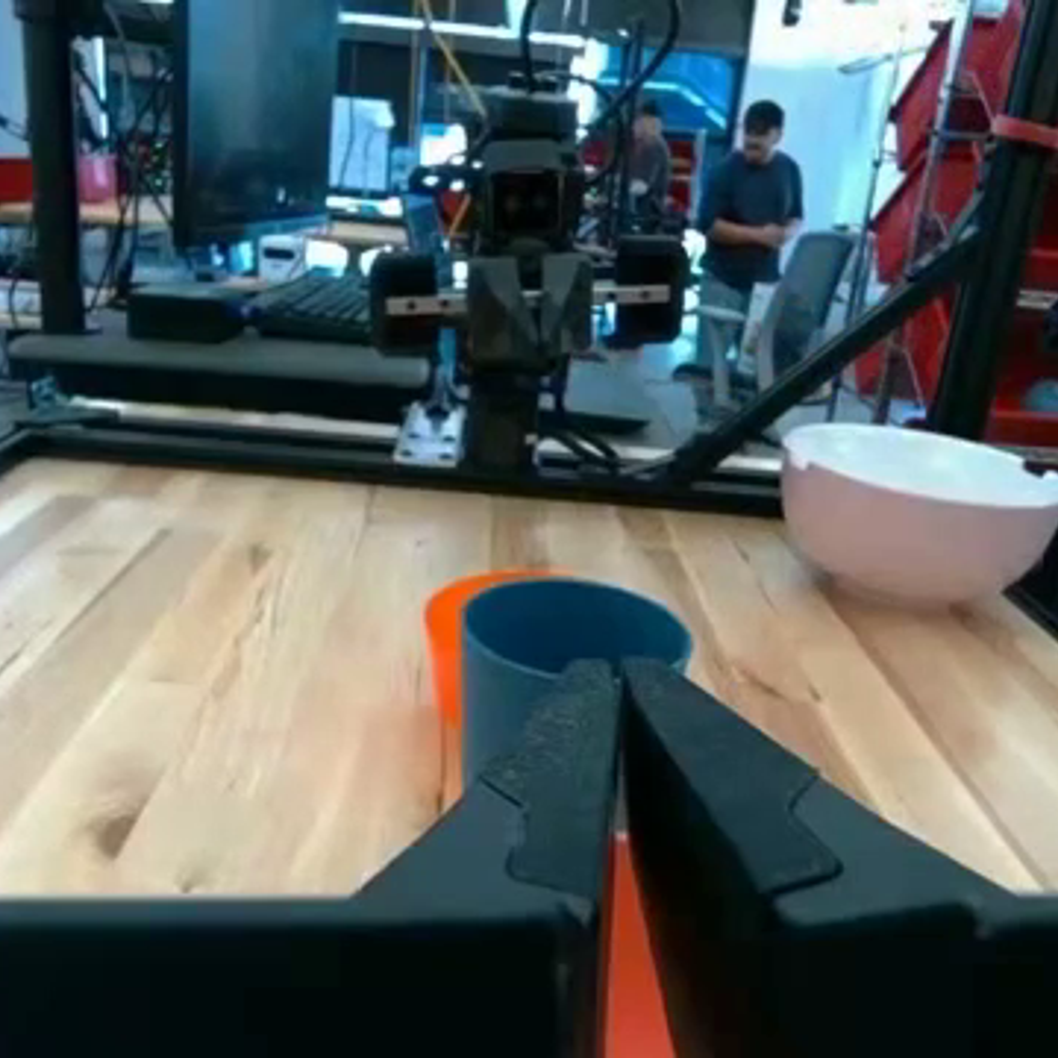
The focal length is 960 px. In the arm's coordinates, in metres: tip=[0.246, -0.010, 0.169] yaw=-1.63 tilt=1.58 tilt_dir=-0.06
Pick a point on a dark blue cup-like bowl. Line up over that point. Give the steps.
Dark blue cup-like bowl: pixel (556, 621)
Going straight down, the gripper lands: below the image
Gap right in the image ≈ 0.007 m
Gap up in the image ≈ 0.232 m
Image right, in the arm's axes = (cos(yaw), sin(yaw)) = (cos(-1.63), sin(-1.63)) = (-0.059, -0.998)
Image up, in the arm's axes = (-sin(yaw), cos(yaw)) = (0.998, -0.059)
Move = gap right × image right + gap up × image up = 0.007 × (-0.059, -0.998) + 0.232 × (0.998, -0.059) = (0.231, -0.021) m
Goal = tip + move = (0.246, -0.010) + (0.231, -0.021) = (0.477, -0.031) m
Distance to move = √(0.231² + (-0.021)²) = 0.232 m
Lined up before the move (within 0.02 m)? 0.232 ≥ 0.02, so no
